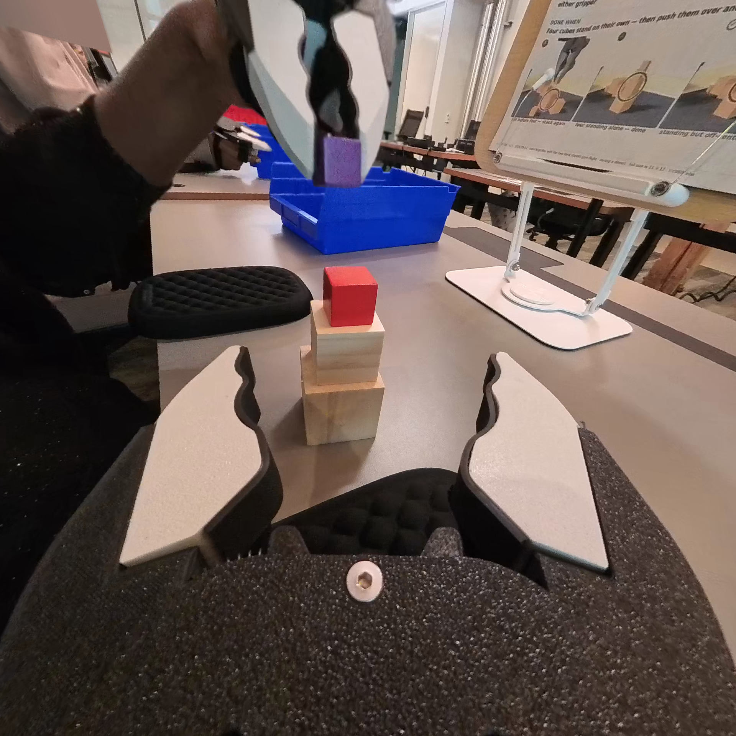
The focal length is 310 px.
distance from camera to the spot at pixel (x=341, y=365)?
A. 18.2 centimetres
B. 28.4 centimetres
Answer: A
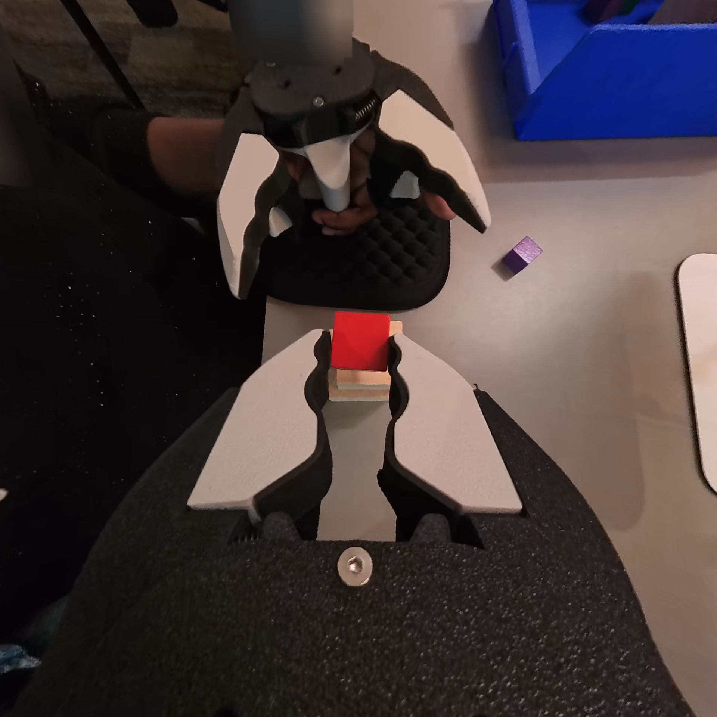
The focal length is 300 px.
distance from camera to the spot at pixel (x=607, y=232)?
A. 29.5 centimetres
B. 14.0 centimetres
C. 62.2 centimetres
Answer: A
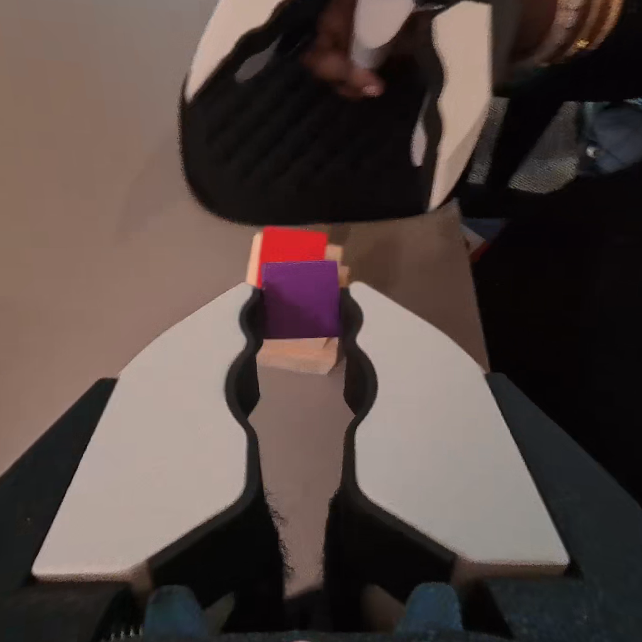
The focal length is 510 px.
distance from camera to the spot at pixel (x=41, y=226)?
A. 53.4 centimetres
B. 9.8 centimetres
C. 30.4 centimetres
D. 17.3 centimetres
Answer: C
